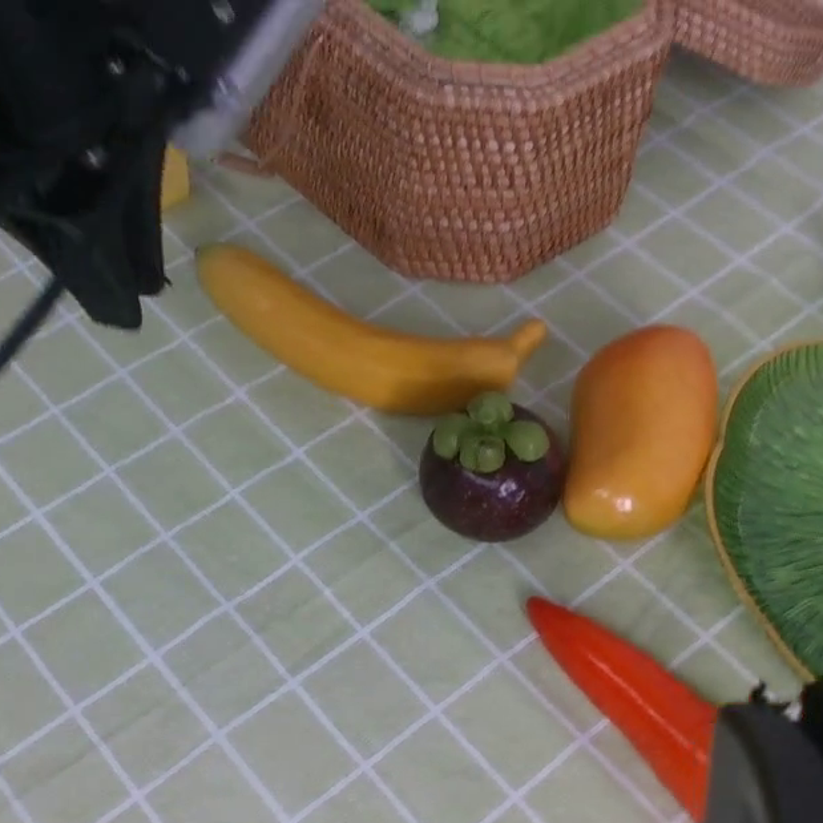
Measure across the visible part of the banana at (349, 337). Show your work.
Physical span ≈ 15.8 cm
Edges: (216, 305), (514, 378)
Span in the image = √((514 − 216)² + (378 − 305)²) = 307 px
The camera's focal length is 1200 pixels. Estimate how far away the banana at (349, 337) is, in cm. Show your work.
Distance = focal length × physical span ÷ span in the image = 1200 × 15.8 ÷ 307 = 61.8 cm
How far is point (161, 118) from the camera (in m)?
0.389
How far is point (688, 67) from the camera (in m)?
0.783
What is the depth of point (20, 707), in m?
0.508
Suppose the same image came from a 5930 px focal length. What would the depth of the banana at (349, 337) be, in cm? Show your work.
Distance = focal length × physical span ÷ span in the image = 5930 × 15.8 ÷ 307 = 305.2 cm
